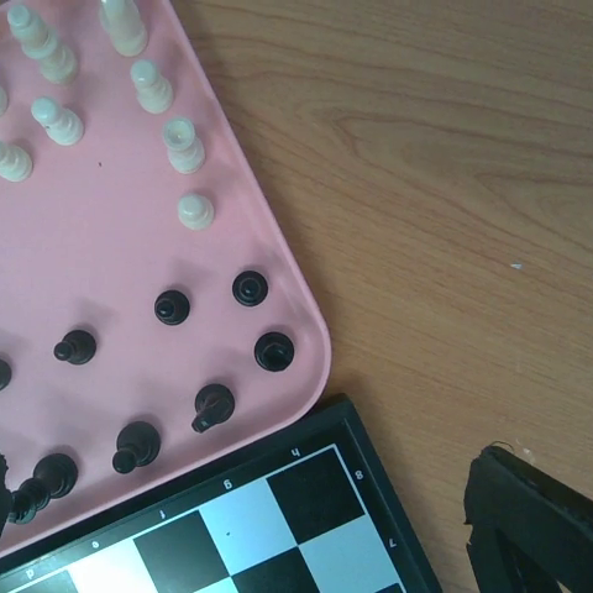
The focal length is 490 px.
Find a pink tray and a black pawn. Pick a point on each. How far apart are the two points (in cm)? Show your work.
Pink tray: pixel (62, 250), depth ≈ 22.2 cm
Black pawn: pixel (138, 441), depth ≈ 21.0 cm
Difference across the image ≈ 9.2 cm
Depth difference = 22.2 − 21.0 = 1.2 cm
Distance = √(difference across the image² + depth difference²) = √(9.2² + 1.2²) = 9.3 cm
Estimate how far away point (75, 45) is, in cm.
22.1
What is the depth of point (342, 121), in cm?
21.9
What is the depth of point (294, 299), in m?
0.215
